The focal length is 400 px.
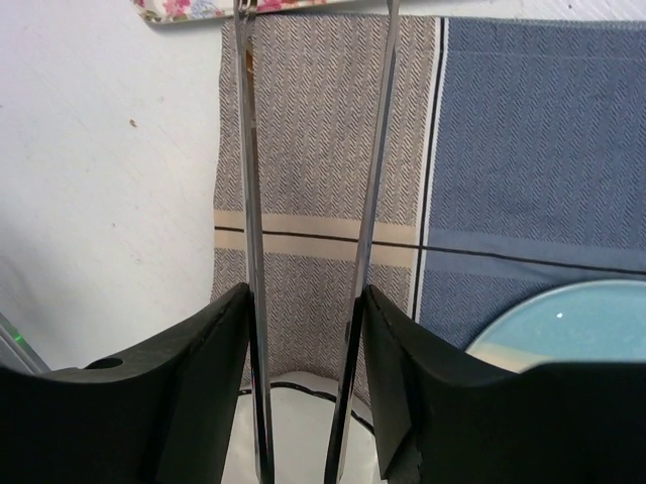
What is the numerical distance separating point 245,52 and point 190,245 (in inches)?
5.63

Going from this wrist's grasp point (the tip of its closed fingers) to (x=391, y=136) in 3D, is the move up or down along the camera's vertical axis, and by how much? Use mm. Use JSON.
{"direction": "up", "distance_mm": 90}

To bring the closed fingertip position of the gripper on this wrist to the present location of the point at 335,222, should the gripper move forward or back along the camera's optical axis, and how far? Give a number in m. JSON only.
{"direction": "forward", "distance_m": 0.125}

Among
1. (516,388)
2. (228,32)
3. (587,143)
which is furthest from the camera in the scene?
(228,32)

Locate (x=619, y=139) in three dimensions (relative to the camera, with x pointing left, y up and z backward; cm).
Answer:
(-18.0, 6.6, -23.7)

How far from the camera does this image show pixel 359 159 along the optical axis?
0.266m

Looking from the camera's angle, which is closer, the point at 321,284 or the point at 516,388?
the point at 516,388

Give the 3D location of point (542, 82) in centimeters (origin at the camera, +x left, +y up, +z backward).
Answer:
(-13.5, 10.2, -24.0)

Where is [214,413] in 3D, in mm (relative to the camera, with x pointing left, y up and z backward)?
(27, -42, -99)

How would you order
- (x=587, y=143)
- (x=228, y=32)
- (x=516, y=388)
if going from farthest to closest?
1. (x=228, y=32)
2. (x=587, y=143)
3. (x=516, y=388)

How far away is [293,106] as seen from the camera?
26.9 cm

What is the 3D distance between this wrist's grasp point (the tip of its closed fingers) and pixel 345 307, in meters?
0.133

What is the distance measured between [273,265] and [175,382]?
214mm

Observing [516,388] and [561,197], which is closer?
[516,388]

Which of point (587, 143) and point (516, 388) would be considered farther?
point (587, 143)

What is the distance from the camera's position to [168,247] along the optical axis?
30.3 centimetres

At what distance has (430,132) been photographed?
0.256 metres

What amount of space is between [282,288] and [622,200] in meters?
0.227

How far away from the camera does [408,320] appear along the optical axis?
10.5 centimetres

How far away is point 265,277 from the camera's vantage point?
28.7cm

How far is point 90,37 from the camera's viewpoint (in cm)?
29.4

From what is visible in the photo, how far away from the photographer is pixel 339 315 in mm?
279

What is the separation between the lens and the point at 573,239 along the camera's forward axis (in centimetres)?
24.8

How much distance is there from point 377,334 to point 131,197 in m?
0.262

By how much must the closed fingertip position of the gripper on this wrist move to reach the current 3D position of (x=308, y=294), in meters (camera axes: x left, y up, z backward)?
(0.004, -0.017, -0.134)

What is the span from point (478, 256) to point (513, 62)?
0.403ft

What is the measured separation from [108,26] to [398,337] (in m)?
0.324
